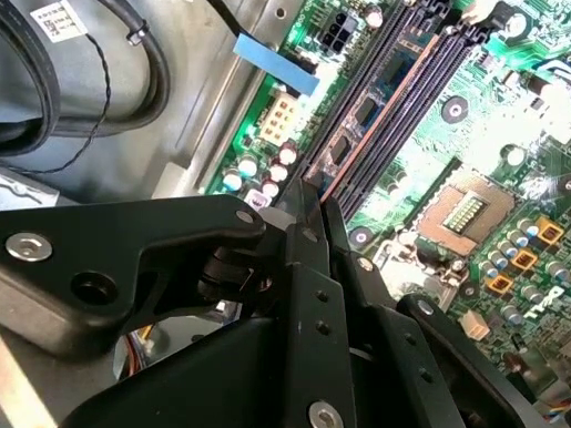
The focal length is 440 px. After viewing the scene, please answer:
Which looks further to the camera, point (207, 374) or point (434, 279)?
point (434, 279)

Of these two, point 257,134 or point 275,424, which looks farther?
point 257,134

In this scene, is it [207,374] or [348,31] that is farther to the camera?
[348,31]

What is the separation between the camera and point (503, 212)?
0.715 ft

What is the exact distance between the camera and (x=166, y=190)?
0.21 m

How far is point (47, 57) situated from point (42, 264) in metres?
0.13

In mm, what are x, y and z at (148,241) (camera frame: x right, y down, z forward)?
(-26, 5, 85)

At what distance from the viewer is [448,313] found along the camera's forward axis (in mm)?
250

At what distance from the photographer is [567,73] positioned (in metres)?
0.18

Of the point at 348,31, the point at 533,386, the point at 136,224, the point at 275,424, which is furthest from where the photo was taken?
the point at 533,386

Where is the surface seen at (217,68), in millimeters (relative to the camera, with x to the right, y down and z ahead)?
(-30, -65, 197)

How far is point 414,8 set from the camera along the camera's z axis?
0.17 m

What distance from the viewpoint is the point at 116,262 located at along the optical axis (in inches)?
2.97

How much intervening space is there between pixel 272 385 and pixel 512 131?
0.18 m

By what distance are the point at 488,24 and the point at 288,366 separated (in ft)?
0.50

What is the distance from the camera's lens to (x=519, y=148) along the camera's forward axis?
0.666ft

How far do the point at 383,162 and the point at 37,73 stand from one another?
5.66 inches

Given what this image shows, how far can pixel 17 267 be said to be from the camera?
6.4 cm

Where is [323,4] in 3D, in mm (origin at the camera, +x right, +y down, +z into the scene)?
(15, -81, 172)

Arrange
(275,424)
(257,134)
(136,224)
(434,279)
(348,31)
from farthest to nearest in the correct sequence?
(434,279) > (257,134) > (348,31) > (136,224) > (275,424)

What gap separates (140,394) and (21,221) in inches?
1.41

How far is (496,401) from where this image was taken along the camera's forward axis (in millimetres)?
90
